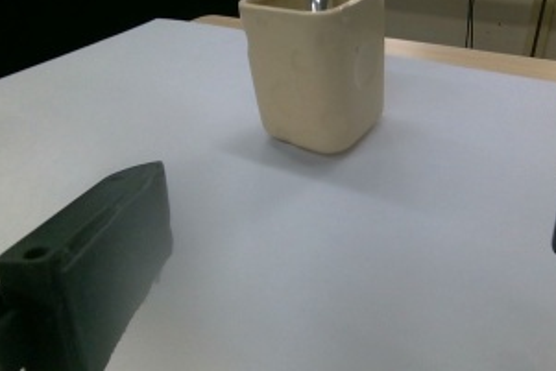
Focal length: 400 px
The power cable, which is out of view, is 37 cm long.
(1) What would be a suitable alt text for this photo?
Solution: A beige, square-sided container stands on a white surface, with a dark gripper finger in the foreground.
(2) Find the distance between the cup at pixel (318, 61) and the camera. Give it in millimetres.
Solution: Around 251mm.
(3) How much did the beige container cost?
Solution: The photo can't tell us.
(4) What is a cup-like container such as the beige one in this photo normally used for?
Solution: It is normally used for holding drinks or small items.
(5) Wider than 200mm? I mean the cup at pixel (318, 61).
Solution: No.
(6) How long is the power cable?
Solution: 37 cm
